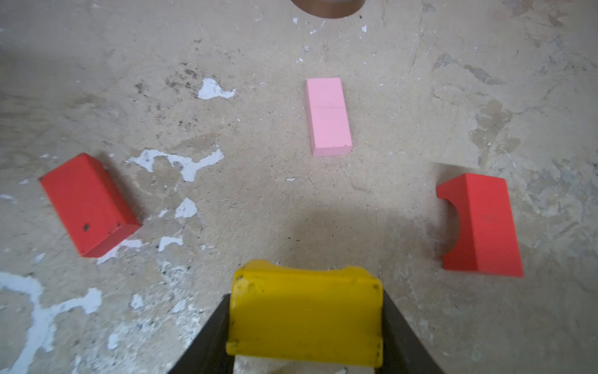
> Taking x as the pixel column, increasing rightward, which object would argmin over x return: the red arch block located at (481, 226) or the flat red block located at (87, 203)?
the flat red block
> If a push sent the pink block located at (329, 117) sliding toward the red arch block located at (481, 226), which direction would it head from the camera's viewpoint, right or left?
right
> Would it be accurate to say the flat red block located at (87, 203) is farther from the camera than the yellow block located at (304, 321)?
yes
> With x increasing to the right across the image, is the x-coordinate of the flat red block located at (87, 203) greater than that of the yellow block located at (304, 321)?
no
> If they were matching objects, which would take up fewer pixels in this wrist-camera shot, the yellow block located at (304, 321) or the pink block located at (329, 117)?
the pink block
